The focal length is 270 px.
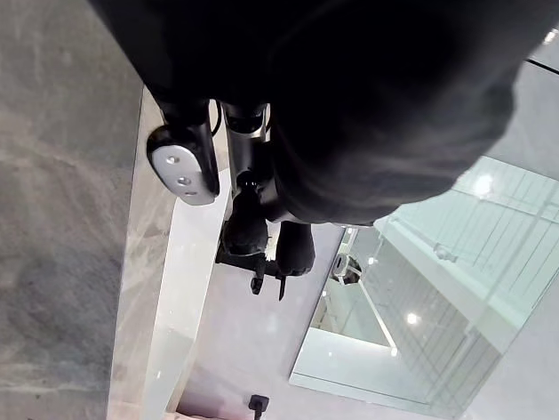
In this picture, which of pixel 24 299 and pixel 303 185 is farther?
pixel 24 299

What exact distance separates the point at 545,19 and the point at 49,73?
181 mm

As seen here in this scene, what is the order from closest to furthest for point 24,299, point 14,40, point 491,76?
point 491,76 < point 14,40 < point 24,299

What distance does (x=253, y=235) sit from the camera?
96 mm

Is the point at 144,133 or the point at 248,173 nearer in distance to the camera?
the point at 248,173

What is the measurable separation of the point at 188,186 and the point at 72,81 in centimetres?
8.4

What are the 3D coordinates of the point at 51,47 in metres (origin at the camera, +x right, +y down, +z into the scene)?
(-0.107, -0.076, 0.132)

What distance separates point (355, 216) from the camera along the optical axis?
0.067 metres

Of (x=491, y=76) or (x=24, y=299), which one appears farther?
(x=24, y=299)

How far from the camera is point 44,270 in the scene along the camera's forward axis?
0.539ft

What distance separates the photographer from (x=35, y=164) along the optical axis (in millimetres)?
147

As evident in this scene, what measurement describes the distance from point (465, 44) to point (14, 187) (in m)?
0.203

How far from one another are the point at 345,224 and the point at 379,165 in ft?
0.084

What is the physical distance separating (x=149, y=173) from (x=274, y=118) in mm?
123

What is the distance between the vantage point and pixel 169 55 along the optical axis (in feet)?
0.204

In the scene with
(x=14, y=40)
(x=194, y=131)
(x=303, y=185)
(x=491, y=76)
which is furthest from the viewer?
(x=14, y=40)

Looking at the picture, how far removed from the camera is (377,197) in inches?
2.29

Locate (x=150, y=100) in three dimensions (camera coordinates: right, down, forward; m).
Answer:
(-0.064, -0.054, 0.140)

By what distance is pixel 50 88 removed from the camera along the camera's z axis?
13.7cm

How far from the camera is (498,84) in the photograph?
41 millimetres

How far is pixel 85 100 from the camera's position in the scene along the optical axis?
0.455 ft

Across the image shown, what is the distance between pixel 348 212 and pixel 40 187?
0.169 meters

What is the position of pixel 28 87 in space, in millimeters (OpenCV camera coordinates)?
(-122, -59, 137)
